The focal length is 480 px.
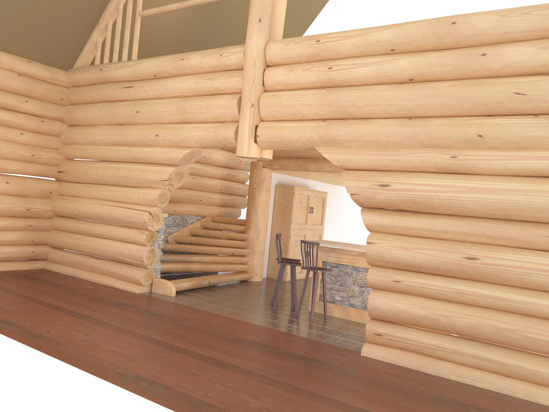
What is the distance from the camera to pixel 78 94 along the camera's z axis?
1033 centimetres

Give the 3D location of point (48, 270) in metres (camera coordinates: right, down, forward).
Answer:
(-4.92, 1.40, 10.36)

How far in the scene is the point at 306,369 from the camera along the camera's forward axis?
5.51 meters

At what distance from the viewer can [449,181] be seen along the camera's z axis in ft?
19.2

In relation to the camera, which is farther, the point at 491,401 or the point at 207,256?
the point at 207,256

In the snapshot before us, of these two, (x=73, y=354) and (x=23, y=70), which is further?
(x=23, y=70)

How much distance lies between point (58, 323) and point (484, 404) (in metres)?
5.32

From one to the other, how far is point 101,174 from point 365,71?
5.84 m

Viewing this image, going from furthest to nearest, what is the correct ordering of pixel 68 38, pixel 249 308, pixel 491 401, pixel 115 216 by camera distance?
pixel 68 38, pixel 115 216, pixel 249 308, pixel 491 401

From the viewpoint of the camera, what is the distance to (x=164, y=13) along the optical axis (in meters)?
11.0

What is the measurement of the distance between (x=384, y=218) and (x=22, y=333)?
189 inches

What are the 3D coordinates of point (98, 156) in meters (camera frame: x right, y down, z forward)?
(-3.65, -1.02, 9.87)

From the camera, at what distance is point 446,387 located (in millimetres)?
5368

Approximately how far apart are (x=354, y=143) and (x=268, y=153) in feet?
5.84

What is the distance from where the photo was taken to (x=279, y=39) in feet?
24.9

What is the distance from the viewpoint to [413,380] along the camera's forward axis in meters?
5.50

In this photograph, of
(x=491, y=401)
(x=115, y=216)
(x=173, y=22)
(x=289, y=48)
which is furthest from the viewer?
(x=173, y=22)

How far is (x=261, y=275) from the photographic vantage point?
11653mm

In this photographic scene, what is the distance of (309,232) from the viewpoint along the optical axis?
41.9 feet

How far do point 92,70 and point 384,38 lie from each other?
6462 mm

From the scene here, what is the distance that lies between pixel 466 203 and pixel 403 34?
242 centimetres

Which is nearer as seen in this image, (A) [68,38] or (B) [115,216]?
(B) [115,216]

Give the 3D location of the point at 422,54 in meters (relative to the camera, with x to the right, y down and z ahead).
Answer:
(1.94, -1.98, 6.23)
